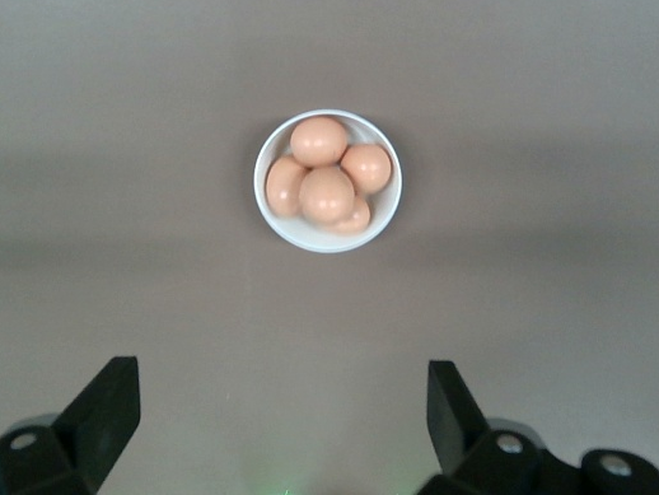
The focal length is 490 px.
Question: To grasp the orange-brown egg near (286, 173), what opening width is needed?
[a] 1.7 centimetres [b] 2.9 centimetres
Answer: [b]

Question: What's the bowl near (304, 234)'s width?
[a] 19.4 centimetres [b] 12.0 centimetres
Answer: [b]

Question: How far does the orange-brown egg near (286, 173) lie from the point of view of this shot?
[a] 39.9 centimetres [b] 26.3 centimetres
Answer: [a]

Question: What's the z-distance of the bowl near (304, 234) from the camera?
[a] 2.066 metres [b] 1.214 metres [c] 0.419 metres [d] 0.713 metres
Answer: [c]

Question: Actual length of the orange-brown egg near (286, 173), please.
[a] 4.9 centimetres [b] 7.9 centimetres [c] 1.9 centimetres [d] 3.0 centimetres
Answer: [a]

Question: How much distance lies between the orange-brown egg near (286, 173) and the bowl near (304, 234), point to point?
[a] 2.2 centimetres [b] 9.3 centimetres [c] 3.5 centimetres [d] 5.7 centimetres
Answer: [d]

